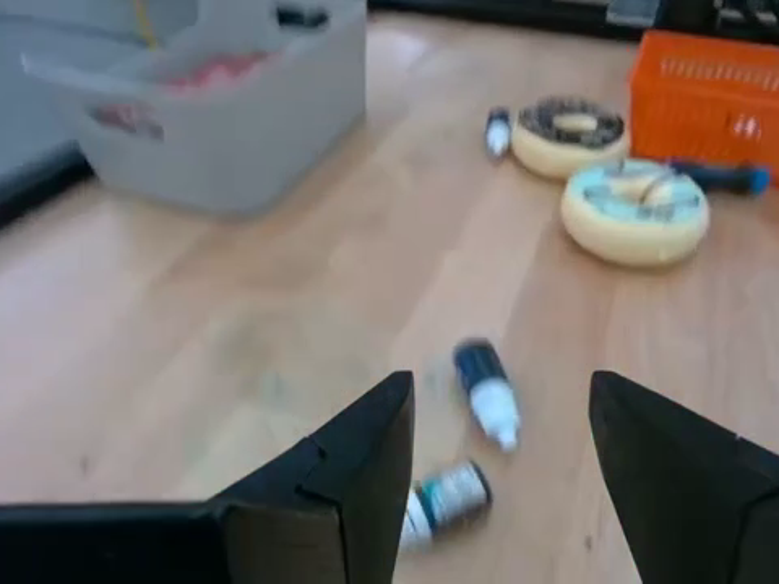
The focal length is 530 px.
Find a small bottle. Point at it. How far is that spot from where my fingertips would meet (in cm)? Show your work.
Where the fingertips would meet: at (501, 389), depth ≈ 11.0 cm
Small bottle: at (477, 365), depth ≈ 22.6 cm
Forward = object depth - fingertip depth = 22.6 - 11.0 = 11.6 cm
Right of the fingertips ≈ 0.1 cm
Down from the fingertips ≈ 1.0 cm
Straight-line distance = √(forward² + right² + down²) = √(11.6² + 0.1² + 1.0²) = 11.6 cm
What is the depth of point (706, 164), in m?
0.347
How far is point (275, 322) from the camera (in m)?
0.265
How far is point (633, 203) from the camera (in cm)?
29.3
